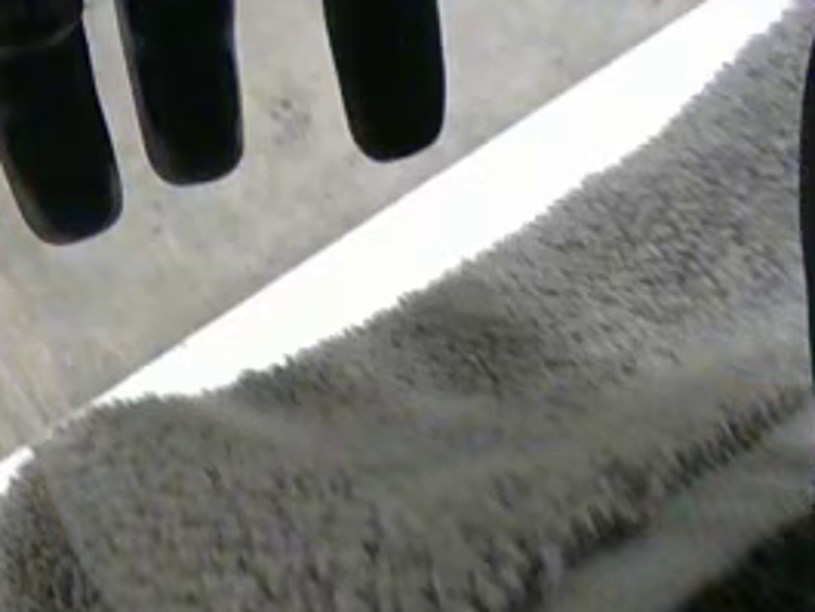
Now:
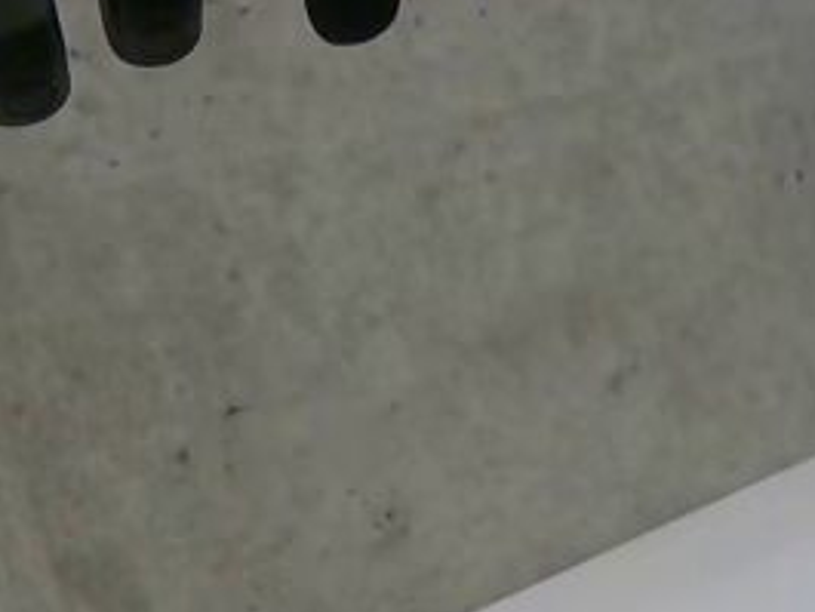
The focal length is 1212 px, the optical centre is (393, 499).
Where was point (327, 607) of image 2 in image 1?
[238, 216]
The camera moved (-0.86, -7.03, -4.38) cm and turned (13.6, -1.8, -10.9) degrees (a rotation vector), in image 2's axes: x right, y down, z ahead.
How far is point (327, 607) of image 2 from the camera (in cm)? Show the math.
In image 1: (238, 216)
Lens distortion: small
With the camera's turn undone = (238, 216) rotated by (-13.6, 1.8, 10.9) degrees = (308, 488)
Shift in y = 488 - 607 = -119 px
Pixels from centre = 488 - 499 = -11 px
Depth = (focal length * move down - pixels from centre * move ahead) / shift = (1212 * (-7.03) - (-11) * (-4.38)) / (-119) = (-8520.36 - 48.18) / (-119) = -8568.54 / (-119) = 72.0 cm
